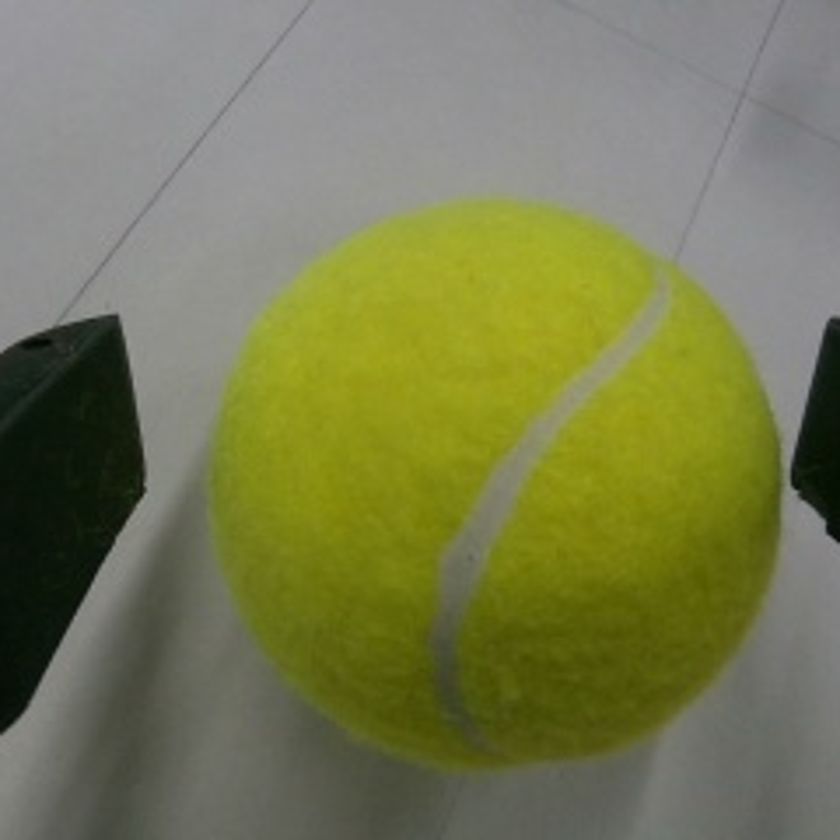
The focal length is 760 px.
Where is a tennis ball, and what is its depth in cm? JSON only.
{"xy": [495, 467], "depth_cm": 6.4}
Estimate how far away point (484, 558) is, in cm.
6.4
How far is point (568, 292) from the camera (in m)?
0.07
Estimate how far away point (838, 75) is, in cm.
18.1
